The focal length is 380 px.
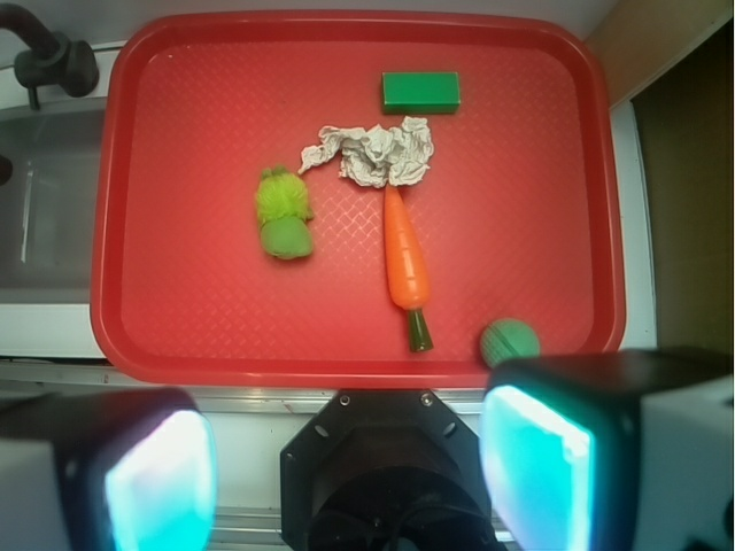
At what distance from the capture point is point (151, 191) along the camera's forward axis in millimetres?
293

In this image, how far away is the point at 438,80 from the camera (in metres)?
0.291

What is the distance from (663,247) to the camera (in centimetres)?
29.8

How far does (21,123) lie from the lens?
0.984 ft

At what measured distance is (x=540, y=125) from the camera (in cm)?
30.4

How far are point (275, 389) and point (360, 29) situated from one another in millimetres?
297

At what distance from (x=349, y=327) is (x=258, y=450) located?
116 mm

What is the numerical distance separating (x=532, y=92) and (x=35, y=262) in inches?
17.12

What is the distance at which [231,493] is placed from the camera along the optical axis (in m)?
0.279

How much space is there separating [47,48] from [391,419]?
375 mm

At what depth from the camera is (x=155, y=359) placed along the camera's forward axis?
27.8 centimetres

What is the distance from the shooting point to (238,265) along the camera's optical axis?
28.8 cm

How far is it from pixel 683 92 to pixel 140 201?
43.7 cm

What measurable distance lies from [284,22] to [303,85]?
5.4cm

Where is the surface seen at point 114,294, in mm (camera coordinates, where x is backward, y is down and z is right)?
(-280, 10, -178)

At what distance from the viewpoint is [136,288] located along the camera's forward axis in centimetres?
28.6

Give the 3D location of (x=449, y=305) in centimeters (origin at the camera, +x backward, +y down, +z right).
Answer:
(-28.9, 1.9, 7.7)

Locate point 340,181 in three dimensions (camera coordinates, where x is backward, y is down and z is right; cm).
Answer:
(-29.4, -7.7, -0.7)
